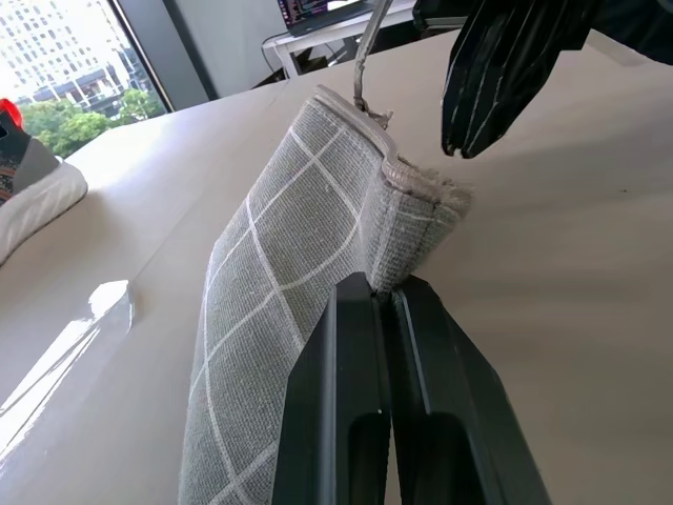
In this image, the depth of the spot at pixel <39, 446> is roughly 18.5 cm.
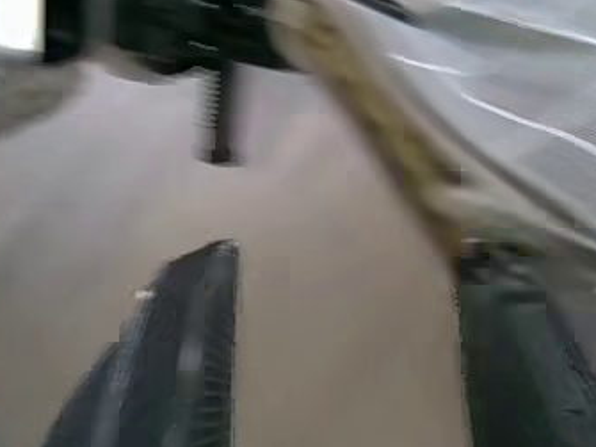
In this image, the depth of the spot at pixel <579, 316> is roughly 7.5 cm.
